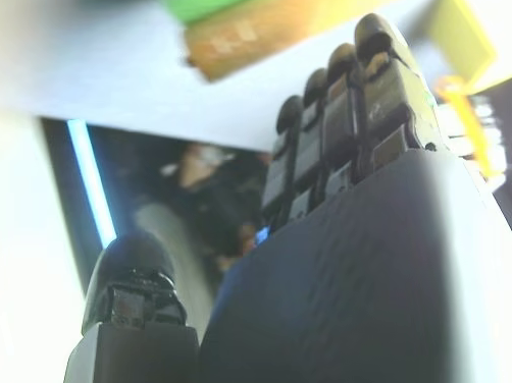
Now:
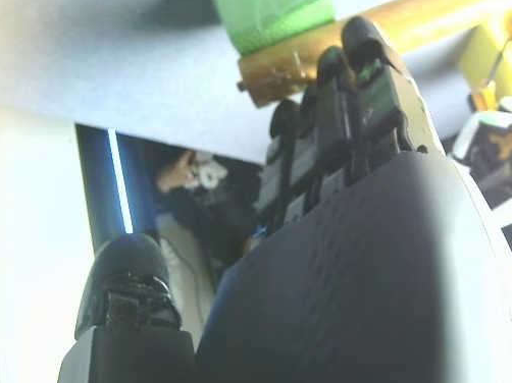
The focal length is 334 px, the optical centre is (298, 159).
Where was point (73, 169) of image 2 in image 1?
[34, 165]
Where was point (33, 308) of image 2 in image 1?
[4, 310]
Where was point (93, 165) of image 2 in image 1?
[54, 159]
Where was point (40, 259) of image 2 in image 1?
[7, 260]
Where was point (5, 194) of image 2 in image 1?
out of view
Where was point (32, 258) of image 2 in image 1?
out of view
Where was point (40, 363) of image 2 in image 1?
[18, 364]
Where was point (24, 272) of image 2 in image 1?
out of view
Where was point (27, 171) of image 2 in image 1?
out of view
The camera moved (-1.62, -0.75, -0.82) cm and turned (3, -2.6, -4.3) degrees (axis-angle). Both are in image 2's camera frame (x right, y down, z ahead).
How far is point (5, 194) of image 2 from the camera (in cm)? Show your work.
Match in image 1: out of view, so can't triangulate
Depth ≈ 37.2 cm
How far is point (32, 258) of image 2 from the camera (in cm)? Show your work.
Match in image 1: out of view, so can't triangulate
Depth ≈ 36.5 cm
